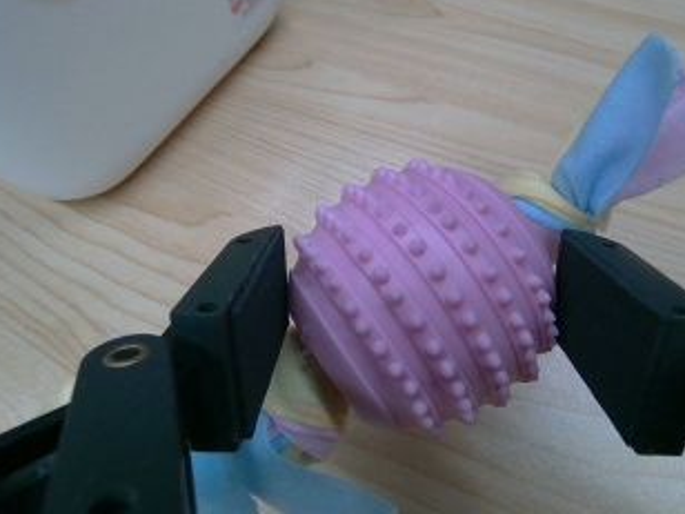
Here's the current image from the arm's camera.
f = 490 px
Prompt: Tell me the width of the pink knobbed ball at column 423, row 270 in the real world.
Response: 4.7 centimetres

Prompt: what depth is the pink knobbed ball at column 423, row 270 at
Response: 8.3 centimetres

